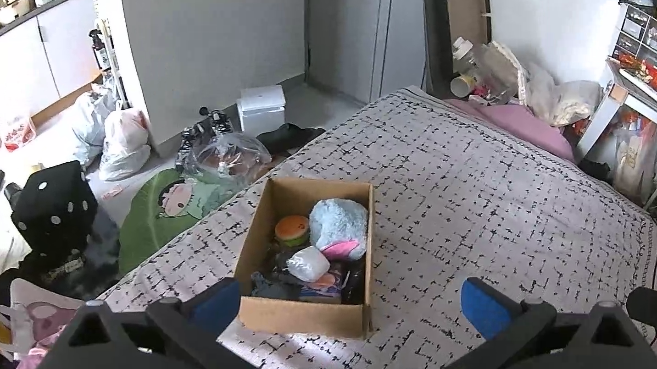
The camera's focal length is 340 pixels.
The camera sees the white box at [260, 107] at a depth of 1372 mm.
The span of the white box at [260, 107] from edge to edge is 194 mm.
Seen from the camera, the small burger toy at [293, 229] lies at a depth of 484 mm.
